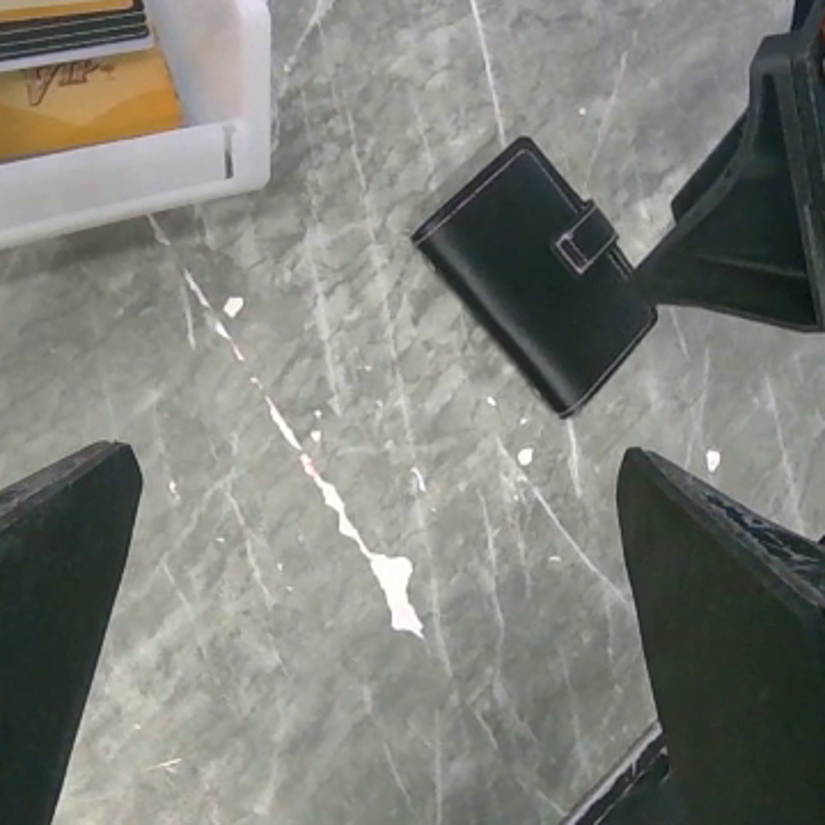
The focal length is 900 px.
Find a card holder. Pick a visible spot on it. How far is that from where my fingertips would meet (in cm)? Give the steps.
Where the fingertips would meet: at (418, 474), depth ≈ 14.9 cm
Card holder: at (528, 253), depth ≈ 39.5 cm
Forward = object depth - fingertip depth = 39.5 - 14.9 = 24.6 cm
Right of the fingertips ≈ 5.0 cm
Down from the fingertips ≈ -6.6 cm
Total distance = sqrt(forward^2 + right^2 + down^2) = sqrt(24.6^2 + 5.0^2 + (-6.6)^2) = 26.0 cm
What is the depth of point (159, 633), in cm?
32.2
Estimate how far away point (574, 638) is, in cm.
39.2
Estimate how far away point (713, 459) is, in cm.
43.9
